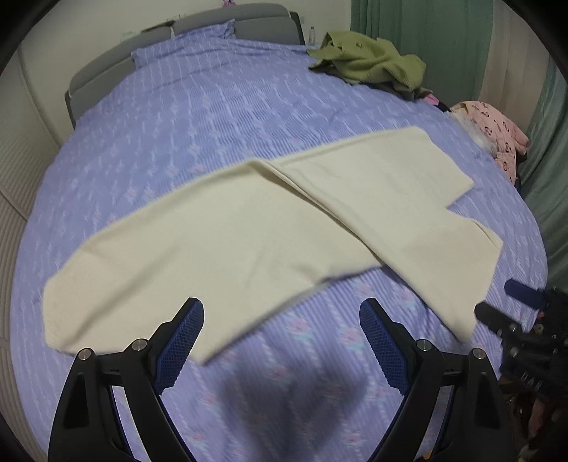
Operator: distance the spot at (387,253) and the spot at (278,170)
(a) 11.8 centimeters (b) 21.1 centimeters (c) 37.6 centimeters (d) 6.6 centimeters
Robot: b
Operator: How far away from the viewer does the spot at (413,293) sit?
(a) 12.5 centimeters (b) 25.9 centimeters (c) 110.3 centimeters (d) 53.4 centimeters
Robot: b
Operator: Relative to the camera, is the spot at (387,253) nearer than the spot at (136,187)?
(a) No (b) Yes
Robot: b
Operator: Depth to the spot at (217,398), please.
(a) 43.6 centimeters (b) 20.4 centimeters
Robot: b
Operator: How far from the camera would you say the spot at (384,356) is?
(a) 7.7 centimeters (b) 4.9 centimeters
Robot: a
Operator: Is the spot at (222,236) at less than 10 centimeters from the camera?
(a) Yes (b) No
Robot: b
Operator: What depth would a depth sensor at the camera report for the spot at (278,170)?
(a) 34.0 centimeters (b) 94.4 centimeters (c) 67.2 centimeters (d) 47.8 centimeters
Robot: a
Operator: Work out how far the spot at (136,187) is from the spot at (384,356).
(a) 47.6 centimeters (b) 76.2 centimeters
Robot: a
